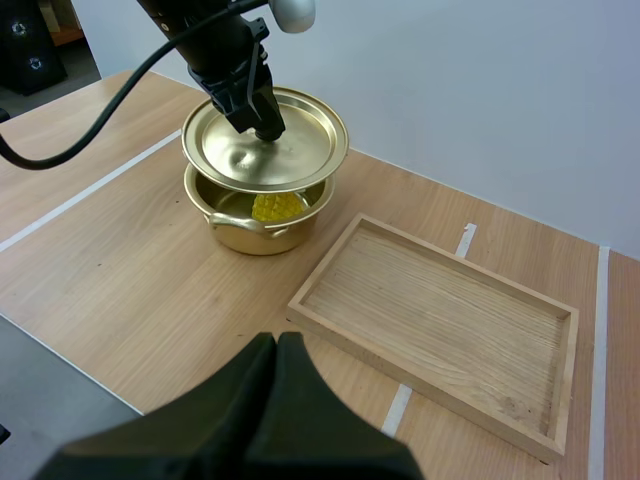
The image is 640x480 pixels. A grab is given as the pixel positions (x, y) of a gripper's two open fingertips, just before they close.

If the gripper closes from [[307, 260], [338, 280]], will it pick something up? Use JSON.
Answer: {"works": false, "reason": "blocked"}

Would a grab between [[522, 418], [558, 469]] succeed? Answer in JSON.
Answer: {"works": true}

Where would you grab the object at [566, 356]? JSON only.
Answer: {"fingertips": [[403, 389], [415, 361]]}

